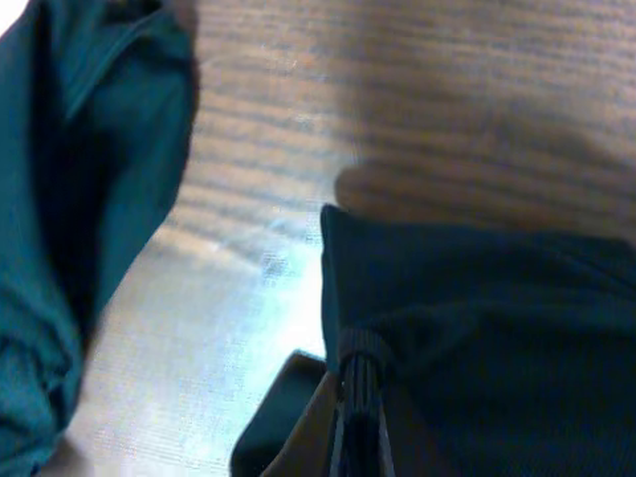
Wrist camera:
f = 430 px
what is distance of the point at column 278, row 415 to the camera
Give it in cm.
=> 20.9 centimeters.
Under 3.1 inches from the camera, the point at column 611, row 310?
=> No.
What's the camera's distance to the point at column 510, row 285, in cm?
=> 16.2 centimeters.
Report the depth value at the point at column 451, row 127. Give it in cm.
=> 16.9 centimeters.
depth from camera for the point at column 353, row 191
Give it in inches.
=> 7.2 inches.
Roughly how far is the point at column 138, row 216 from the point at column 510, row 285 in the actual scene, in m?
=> 0.156 meters.
